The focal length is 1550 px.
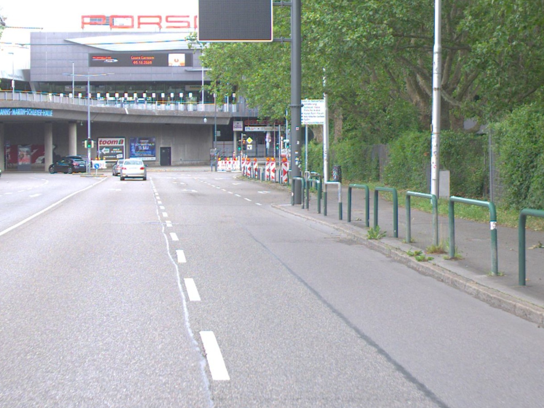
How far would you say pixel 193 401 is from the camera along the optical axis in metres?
9.83

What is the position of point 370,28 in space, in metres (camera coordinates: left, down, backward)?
(-2.89, -5.10, -45.21)

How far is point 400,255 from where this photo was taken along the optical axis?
25.2m

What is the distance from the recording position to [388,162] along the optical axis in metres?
78.4

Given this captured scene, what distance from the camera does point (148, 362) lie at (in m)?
11.8

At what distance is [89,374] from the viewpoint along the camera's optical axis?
36.1 ft

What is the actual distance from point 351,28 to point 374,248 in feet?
62.0

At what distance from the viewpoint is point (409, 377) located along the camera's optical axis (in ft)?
36.4

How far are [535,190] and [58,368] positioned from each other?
2523 centimetres

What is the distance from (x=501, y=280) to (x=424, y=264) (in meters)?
3.91

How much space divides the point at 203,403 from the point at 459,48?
4016 centimetres

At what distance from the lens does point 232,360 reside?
1187 cm

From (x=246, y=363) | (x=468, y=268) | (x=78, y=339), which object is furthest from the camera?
(x=468, y=268)

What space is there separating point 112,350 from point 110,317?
2.57 meters

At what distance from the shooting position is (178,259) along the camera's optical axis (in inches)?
908

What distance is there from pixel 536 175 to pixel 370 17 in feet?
37.8

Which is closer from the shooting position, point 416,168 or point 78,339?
point 78,339

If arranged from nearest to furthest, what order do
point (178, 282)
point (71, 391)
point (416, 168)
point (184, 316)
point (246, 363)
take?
point (71, 391), point (246, 363), point (184, 316), point (178, 282), point (416, 168)

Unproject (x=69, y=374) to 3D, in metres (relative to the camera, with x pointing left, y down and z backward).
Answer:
(1.44, 1.20, -10.99)

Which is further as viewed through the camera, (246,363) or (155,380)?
(246,363)

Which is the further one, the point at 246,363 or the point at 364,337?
the point at 364,337

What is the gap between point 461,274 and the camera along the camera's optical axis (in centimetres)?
1986

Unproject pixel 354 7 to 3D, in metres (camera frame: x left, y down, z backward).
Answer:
(-2.47, -5.82, -46.07)
